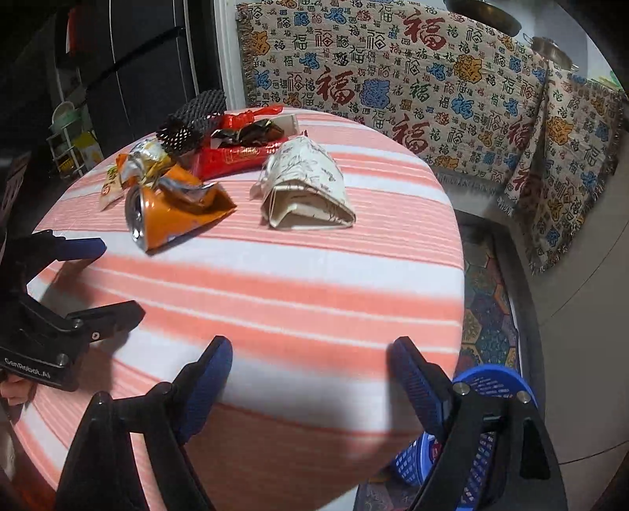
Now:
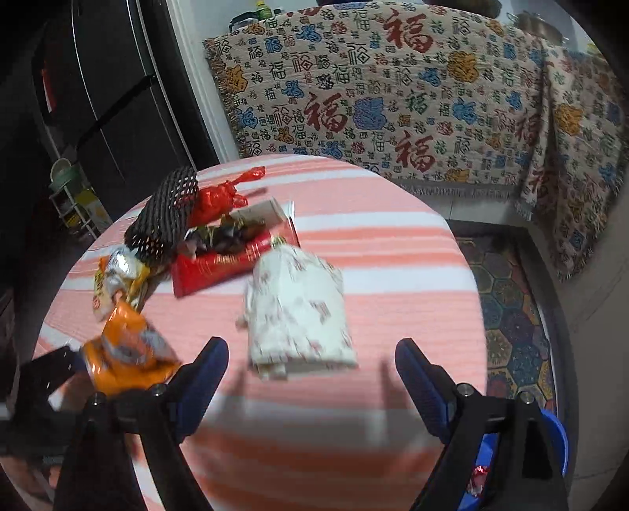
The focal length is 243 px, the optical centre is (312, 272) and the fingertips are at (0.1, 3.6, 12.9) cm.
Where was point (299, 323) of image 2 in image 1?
[314, 172]
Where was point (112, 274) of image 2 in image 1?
[134, 158]
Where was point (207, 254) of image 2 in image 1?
[231, 146]
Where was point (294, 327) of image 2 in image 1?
[311, 173]
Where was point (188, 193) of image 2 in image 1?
[219, 105]
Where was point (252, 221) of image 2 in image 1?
[276, 125]
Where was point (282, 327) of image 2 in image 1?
[303, 169]
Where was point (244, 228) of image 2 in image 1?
[270, 127]
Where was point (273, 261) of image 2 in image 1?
[294, 142]
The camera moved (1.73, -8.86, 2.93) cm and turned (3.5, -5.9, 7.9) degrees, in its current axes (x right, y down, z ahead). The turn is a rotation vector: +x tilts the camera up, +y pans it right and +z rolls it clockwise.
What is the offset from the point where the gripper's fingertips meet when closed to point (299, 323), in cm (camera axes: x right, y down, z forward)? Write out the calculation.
Same point in image 1: (314, 172)
Lens distortion: small
Corrected for the turn = (314, 172) rotated by (-3.5, 5.9, -7.9) degrees = (326, 188)
Shift in y = 188 - 323 = -135 px
Pixels from centre = 188 - 272 = -84 px
Depth = (focal length · move down - pixels from centre · move ahead) / shift = (243 · (-8.86) - (-84) · 2.93) / (-135) = (-2152.98 - (-246.12)) / (-135) = -1906.86 / (-135) = 14.1 cm
Right of the camera = (x - centre x) · depth / focal length = (299 - 312) · 14.1 / 243 = -0.8 cm
Down from the camera = (y - centre y) · depth / focal length = (323 - 272) · 14.1 / 243 = 3.0 cm
Offset = (right, down, depth) - fingertips = (-0.8, 3.0, 14.1) - (0.1, 3.6, 12.9) = (-0.9, -0.6, 1.2) cm
Between the fingers? maybe
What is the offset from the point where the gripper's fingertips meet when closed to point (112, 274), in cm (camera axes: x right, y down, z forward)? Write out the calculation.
Same point in image 1: (134, 158)
Lens distortion: too large to triangulate
Depth ≈ 18.8 cm
Right of the camera ≈ -20.6 cm
Down from the camera ≈ 0.2 cm
Offset = (right, down, depth) - fingertips = (-20.6, 0.2, 18.8) - (0.1, 3.6, 12.9) = (-20.7, -3.4, 5.9) cm
Between the fingers? no
